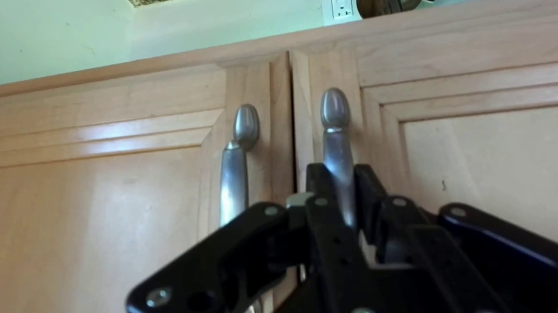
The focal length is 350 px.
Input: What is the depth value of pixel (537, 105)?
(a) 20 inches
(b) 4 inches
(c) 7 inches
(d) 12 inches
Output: c
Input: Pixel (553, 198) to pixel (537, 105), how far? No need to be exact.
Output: 2 inches.
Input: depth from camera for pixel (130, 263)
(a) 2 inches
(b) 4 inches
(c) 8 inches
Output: c
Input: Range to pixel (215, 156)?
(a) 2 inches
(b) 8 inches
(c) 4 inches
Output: b
